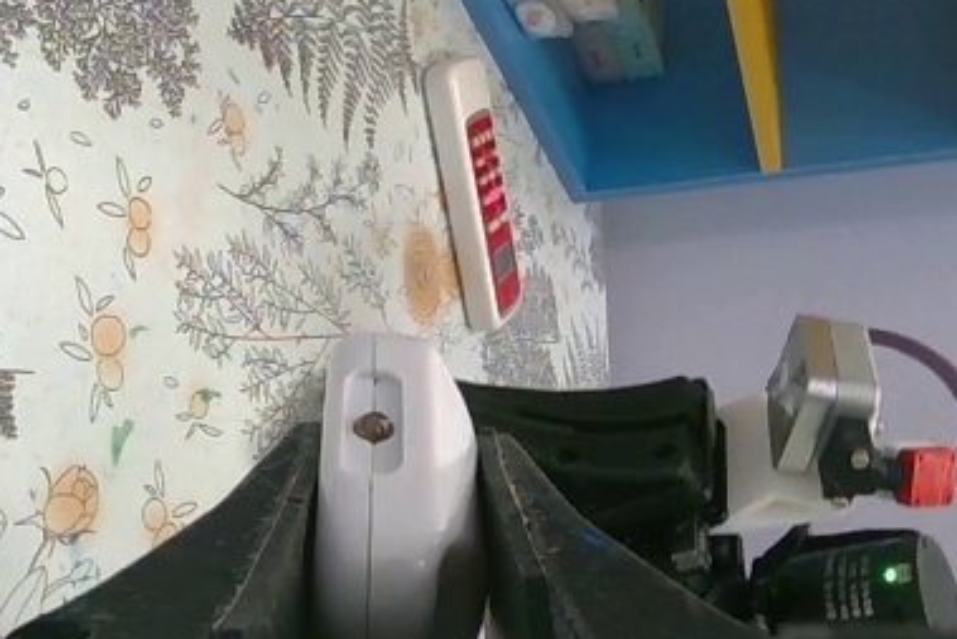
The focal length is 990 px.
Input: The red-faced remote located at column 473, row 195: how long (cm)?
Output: 13.2
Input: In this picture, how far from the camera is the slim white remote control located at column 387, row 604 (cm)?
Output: 11.1
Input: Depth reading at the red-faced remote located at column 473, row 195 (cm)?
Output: 47.5
